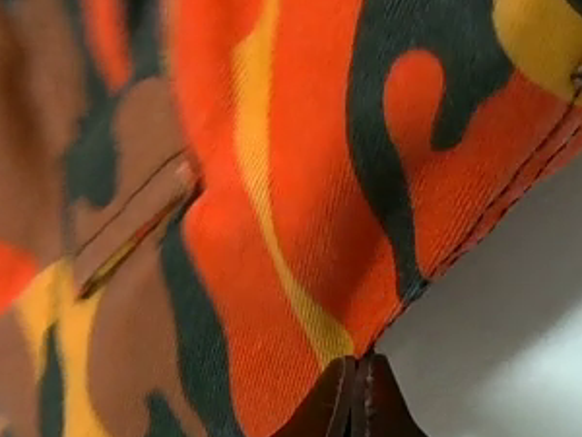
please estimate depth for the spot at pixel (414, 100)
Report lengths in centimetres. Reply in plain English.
The depth of the spot at pixel (414, 100) is 12.3cm.
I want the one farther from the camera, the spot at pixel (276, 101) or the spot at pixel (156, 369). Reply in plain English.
Of the pair the spot at pixel (276, 101) and the spot at pixel (156, 369), the one farther out is the spot at pixel (156, 369).
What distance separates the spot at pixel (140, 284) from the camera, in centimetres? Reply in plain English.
The photo places the spot at pixel (140, 284) at a depth of 17.3cm.
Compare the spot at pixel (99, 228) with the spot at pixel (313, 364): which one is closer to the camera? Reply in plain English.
Between the spot at pixel (99, 228) and the spot at pixel (313, 364), the one closer to the camera is the spot at pixel (313, 364).
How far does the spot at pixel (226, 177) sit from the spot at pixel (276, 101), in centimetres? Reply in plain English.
distance from the spot at pixel (276, 101) to the spot at pixel (226, 177) is roughly 2.0cm
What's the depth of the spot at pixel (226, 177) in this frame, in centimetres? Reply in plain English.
Along the camera's viewing axis, the spot at pixel (226, 177) is 15.4cm out.
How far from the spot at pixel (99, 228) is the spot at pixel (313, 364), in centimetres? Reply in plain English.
The spot at pixel (313, 364) and the spot at pixel (99, 228) sit about 6.9cm from each other.
